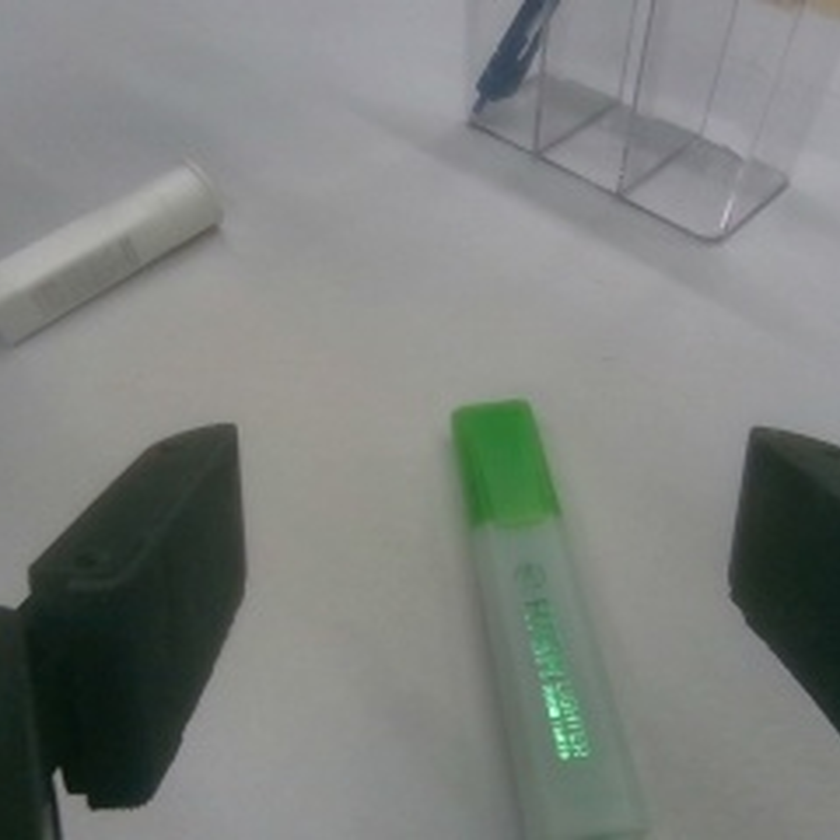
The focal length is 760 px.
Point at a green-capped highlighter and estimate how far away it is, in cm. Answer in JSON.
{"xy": [565, 743], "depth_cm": 15.9}
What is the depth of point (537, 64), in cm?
28.2
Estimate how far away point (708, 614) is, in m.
0.191
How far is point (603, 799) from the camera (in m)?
0.151
